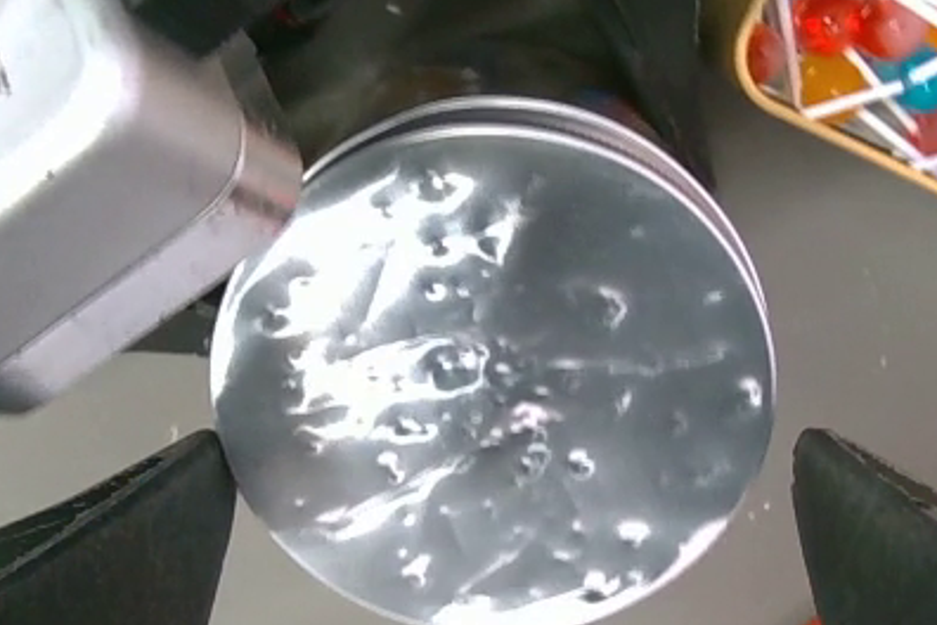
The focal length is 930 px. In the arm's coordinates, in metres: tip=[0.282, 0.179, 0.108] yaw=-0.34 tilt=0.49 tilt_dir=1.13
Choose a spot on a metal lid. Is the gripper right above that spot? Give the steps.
Metal lid: at (493, 363)
Going straight down, the gripper lands at: (513, 455)
Gap right in the image ≈ -0.004 m
Gap up in the image ≈ 0.020 m
Image right, in the arm's axes = (cos(yaw), sin(yaw)) = (cos(-0.34), sin(-0.34)) = (0.943, -0.333)
Image up, in the arm's axes = (-sin(yaw), cos(yaw)) = (0.333, 0.943)
Move = gap right × image right + gap up × image up = -0.004 × (0.943, -0.333) + 0.020 × (0.333, 0.943) = (0.003, 0.020) m
Goal = tip + move = (0.282, 0.179) + (0.003, 0.020) = (0.285, 0.199) m
Distance to move = √(0.003² + 0.020²) = 0.02022 m
Lined up (within 0.02 m)? 0.02022 ≥ 0.02, so no
